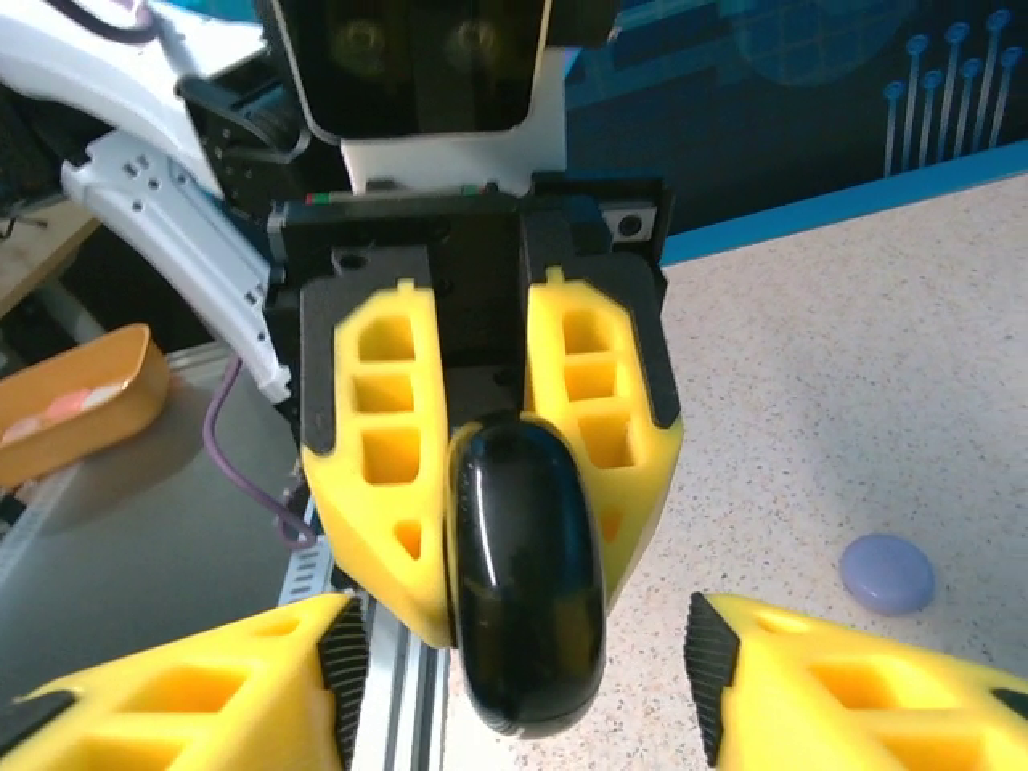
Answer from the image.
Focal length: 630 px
<question>With the lilac round disc as the goal, is the required motion of the case near 524,595 to the left or to the right in the image?</question>
<answer>Right.</answer>
<question>Relative to where the lilac round disc is, is the case near 524,595 closer to the lens or farther from it?</question>
<answer>Closer.</answer>
<question>If the gripper fingers can only open to 37 mm, is the case near 524,595 narrow enough to fit between them? Answer yes or no.</question>
<answer>Yes.</answer>
